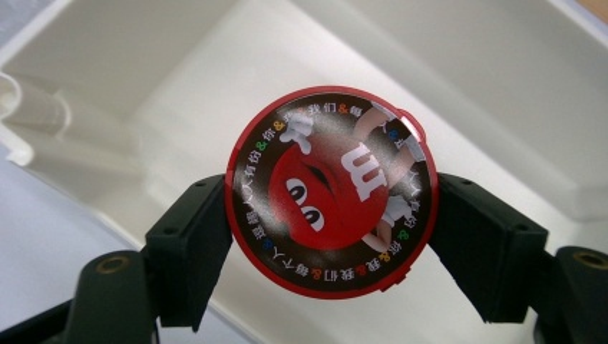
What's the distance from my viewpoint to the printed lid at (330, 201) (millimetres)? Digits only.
89

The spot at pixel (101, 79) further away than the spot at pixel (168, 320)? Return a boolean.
true

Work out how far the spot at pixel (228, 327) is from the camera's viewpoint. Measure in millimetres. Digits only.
184

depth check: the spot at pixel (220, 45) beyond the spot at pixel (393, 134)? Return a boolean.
true

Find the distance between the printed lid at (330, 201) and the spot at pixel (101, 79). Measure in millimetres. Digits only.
132

